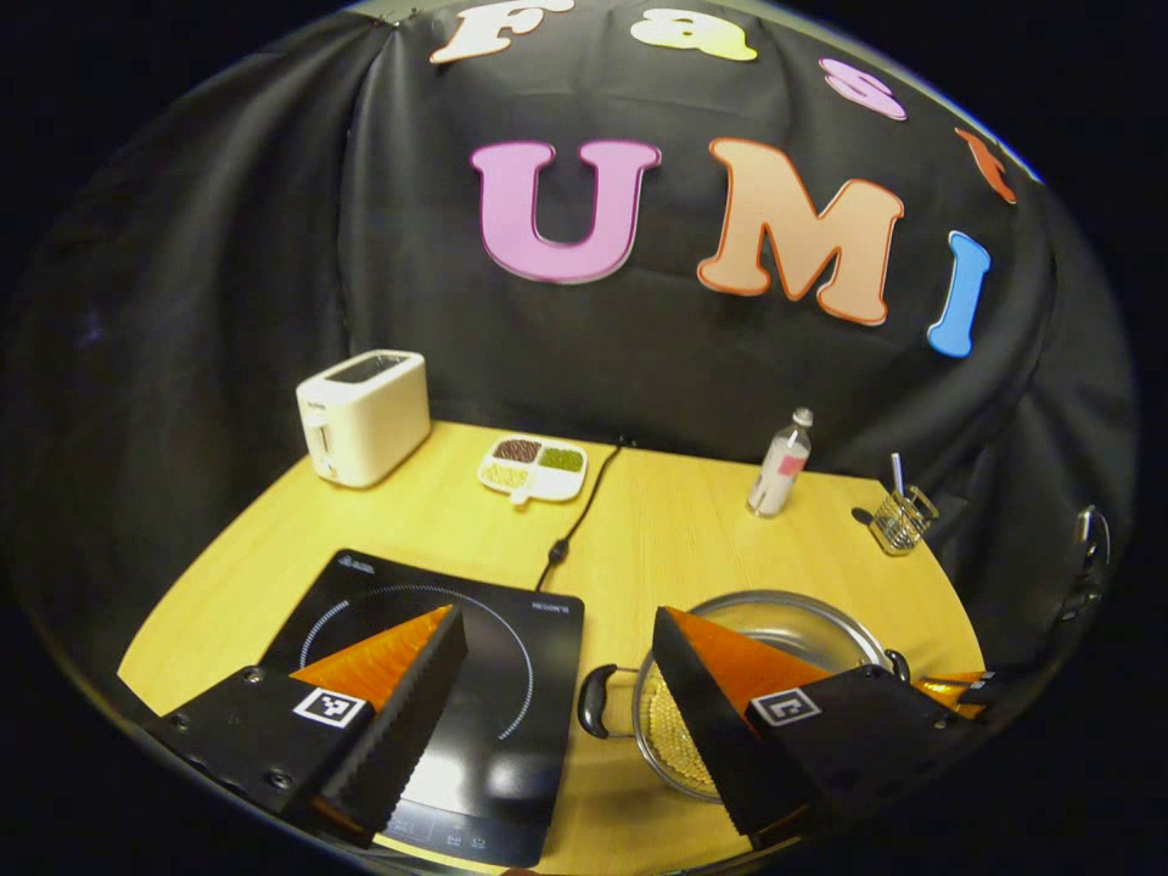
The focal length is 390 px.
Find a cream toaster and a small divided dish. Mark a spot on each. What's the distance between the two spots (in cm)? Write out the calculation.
Cream toaster: pixel (361, 399), depth ≈ 47.2 cm
Small divided dish: pixel (535, 466), depth ≈ 60.5 cm
Difference in the image plane ≈ 25.2 cm
Depth difference = 60.5 − 47.2 = 13.3 cm
Distance = √(difference in the image plane² + depth difference²) = √(25.2² + 13.3²) = 28.5 cm
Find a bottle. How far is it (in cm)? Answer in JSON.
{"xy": [789, 445], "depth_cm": 48.9}
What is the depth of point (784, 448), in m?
0.49
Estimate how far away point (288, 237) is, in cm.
44.3
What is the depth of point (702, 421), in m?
0.64
